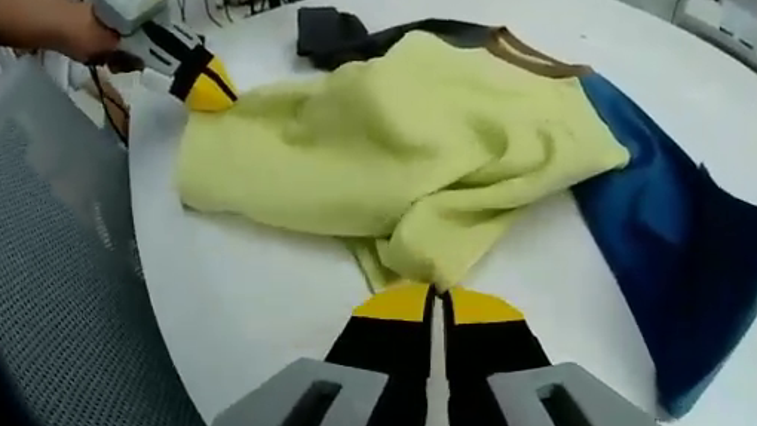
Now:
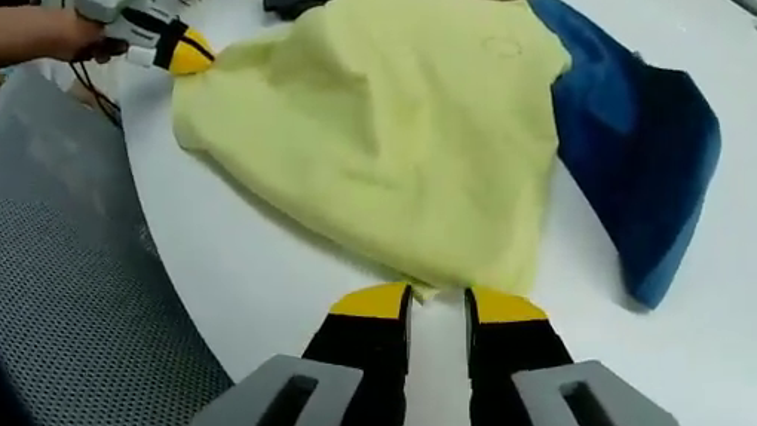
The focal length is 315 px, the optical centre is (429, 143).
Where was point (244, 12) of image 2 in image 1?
[274, 50]
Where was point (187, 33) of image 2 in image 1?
[211, 64]
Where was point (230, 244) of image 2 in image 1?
[242, 329]
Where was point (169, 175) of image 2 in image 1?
[175, 227]
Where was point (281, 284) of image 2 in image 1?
hidden
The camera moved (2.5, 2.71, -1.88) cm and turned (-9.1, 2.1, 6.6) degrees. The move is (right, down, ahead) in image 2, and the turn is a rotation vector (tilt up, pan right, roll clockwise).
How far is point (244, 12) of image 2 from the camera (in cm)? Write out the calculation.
In image 1: (274, 50)
Lens distortion: too large to triangulate
Depth ~ 35.9 cm
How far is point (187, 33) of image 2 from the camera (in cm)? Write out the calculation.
In image 1: (211, 64)
Lens distortion: too large to triangulate
Depth ~ 24.1 cm
